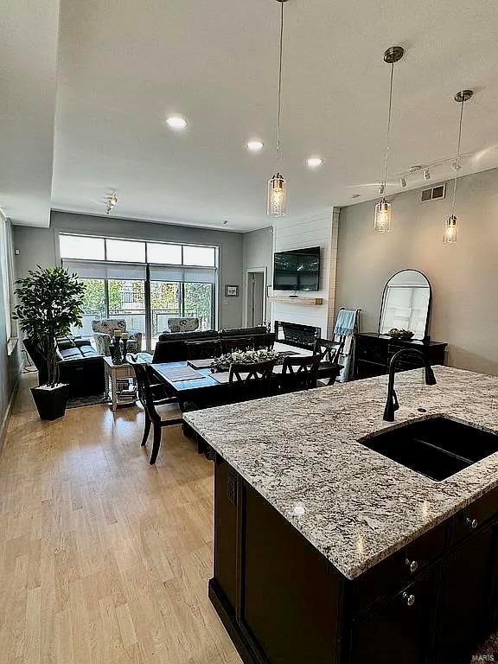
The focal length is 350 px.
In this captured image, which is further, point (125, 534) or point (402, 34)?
point (125, 534)

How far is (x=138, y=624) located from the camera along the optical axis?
1.71 meters

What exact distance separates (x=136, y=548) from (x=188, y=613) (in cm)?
61

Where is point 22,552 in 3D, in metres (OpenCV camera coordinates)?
(-1.41, 1.37, 2.16)

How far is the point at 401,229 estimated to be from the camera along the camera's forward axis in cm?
525

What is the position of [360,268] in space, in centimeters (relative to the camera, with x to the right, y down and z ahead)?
(191, -109, 598)

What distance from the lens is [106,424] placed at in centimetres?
418

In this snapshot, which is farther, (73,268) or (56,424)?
(73,268)

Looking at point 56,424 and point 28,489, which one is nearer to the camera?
point 28,489

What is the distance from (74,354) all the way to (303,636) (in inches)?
224

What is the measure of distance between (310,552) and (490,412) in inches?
55.3

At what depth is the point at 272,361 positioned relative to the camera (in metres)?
3.16

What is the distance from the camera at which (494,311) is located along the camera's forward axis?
4.22 meters

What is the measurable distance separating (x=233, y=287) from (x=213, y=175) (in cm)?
493

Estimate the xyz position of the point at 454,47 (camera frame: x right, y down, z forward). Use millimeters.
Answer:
(1229, -1699, 2082)

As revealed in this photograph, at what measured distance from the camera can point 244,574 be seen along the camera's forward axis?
1.48 m

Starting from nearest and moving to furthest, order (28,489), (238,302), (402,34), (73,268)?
(402,34) → (28,489) → (73,268) → (238,302)

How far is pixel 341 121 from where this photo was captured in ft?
9.90

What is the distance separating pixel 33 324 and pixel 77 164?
2.00 metres

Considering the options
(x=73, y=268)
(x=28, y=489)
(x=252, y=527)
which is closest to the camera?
(x=252, y=527)

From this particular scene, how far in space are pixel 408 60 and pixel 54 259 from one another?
7.13 meters

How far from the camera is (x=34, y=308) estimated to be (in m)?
4.06

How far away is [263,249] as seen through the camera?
8.75 meters
